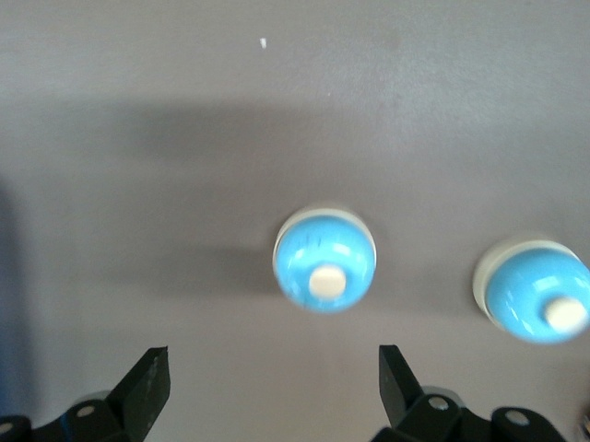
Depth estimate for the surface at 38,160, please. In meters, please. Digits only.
0.219

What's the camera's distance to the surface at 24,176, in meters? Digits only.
0.222

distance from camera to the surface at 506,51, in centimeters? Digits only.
19.0

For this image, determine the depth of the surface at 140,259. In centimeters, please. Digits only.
23.6

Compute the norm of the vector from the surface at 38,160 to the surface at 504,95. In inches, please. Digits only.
11.0

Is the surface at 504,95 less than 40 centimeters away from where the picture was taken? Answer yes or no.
yes

